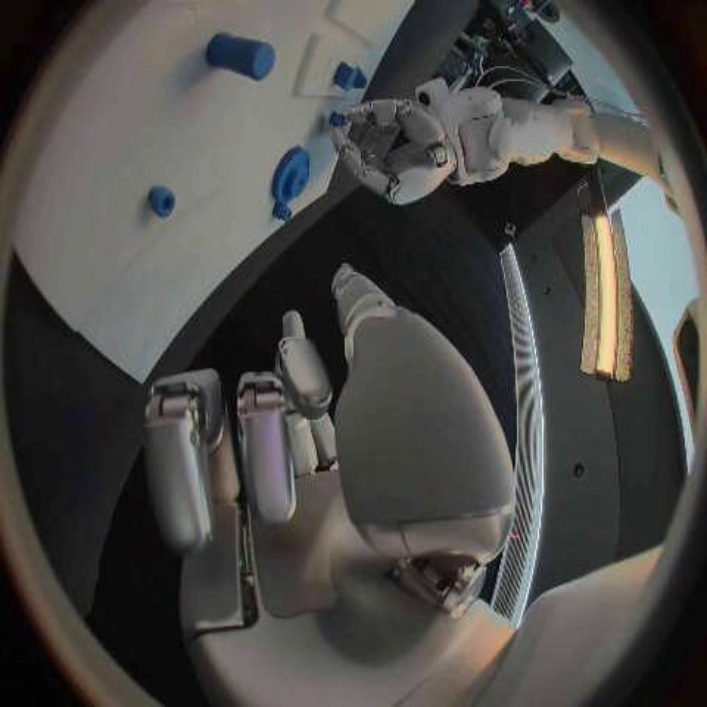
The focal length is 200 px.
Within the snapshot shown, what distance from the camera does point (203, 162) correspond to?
0.299ft

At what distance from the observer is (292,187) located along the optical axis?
0.665ft

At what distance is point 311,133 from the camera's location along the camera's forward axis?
18.0cm

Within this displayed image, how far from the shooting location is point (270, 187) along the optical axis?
0.620ft

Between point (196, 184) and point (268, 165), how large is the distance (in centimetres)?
8.9

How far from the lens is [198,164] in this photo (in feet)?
0.281

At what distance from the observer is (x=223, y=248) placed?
0.580 ft

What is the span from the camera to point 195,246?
135 mm

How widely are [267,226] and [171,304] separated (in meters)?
0.149

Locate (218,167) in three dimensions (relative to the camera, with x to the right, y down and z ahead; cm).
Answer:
(-10.0, -11.4, 10.7)

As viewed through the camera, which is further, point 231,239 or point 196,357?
point 196,357

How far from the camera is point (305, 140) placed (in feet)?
0.597

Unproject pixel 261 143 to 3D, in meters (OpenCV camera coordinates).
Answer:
(-0.078, -0.150, 0.130)

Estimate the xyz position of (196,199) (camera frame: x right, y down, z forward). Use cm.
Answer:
(-11.5, -9.3, 10.6)

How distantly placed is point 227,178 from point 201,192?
0.028 m

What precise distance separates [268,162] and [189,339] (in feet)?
0.647

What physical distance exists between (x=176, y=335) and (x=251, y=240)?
13.0 cm

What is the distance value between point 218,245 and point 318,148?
0.570 feet

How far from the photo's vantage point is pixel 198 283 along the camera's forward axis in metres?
0.167
